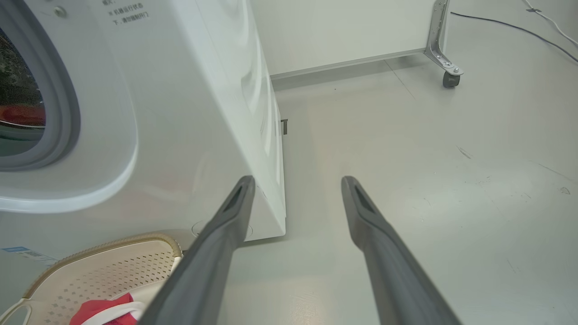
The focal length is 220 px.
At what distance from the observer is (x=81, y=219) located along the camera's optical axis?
1.095 ft

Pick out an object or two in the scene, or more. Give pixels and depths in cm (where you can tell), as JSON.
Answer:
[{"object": "white panel", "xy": [338, 36], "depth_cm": 72.3}, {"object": "caster", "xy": [451, 81], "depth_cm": 68.1}, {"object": "dark cable", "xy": [519, 28]}, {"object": "washing machine", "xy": [180, 113], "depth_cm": 21.4}]

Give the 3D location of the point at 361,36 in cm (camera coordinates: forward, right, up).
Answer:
(72.7, 23.8, 41.3)

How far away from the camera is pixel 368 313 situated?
0.343 m

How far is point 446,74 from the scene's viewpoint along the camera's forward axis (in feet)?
2.252

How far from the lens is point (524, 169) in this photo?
1.513ft

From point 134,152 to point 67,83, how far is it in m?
0.089

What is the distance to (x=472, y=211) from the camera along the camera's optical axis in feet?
1.392

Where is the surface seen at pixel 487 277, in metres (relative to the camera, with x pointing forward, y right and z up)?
(0.345, 0.322, -0.189)

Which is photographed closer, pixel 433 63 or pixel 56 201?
pixel 56 201

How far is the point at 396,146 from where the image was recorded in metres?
0.575

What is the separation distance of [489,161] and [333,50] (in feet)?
1.822

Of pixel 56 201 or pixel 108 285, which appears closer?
pixel 56 201

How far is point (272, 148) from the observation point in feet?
1.471

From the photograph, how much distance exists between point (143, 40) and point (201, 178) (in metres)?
0.166

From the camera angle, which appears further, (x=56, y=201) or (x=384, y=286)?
(x=56, y=201)

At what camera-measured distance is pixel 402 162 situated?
53.7 centimetres

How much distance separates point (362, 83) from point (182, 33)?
74.9 cm
